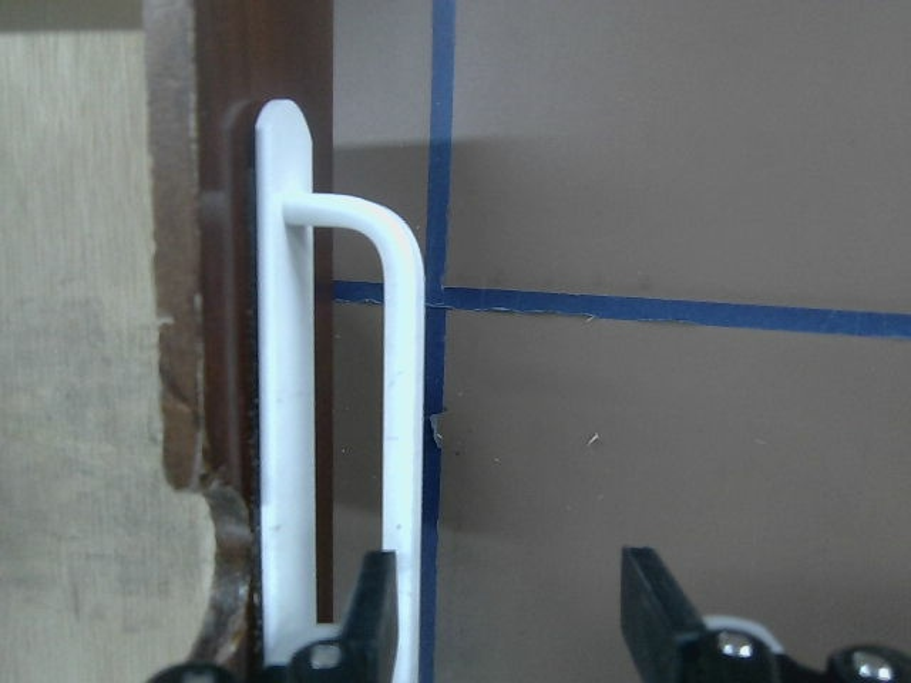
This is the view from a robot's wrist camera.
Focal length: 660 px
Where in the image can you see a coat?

I can't answer that: there isn't a coat in the photo.

